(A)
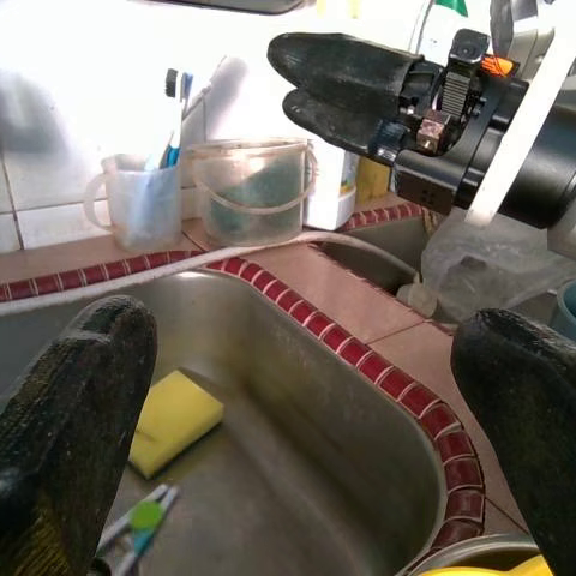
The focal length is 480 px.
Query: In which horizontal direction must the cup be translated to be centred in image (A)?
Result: right
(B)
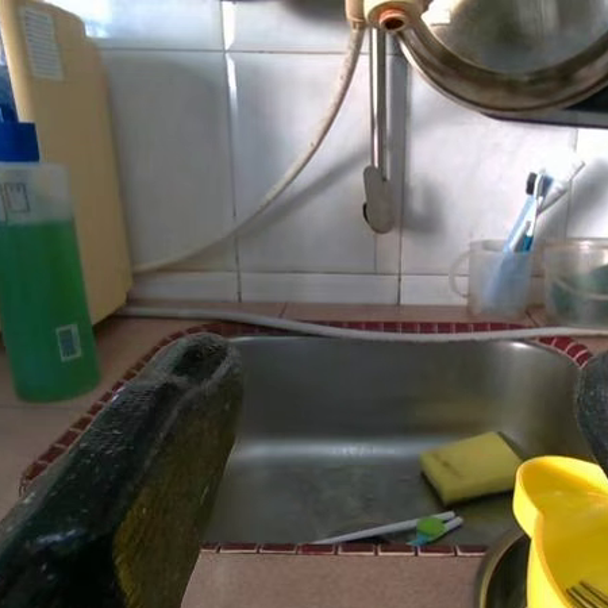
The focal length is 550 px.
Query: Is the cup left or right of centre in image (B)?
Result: right
